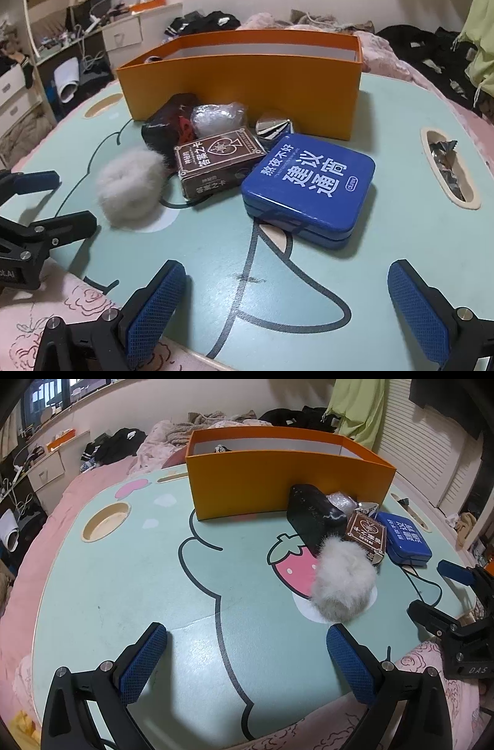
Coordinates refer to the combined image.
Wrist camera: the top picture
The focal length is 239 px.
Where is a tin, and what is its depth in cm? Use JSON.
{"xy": [311, 182], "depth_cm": 13.5}
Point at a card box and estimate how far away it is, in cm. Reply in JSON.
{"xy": [217, 163], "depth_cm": 14.8}
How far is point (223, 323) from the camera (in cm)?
10.6
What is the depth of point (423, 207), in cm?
15.0
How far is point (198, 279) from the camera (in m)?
0.122
